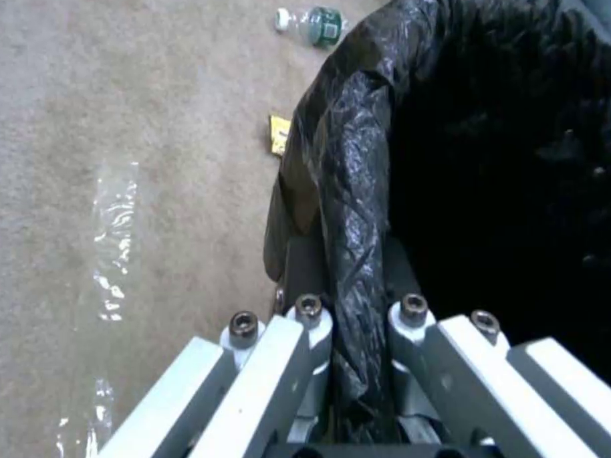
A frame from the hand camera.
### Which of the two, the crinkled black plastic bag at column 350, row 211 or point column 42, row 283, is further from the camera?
Point column 42, row 283.

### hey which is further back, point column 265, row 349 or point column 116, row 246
Point column 116, row 246.

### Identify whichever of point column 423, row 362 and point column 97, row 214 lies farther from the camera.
Point column 97, row 214.

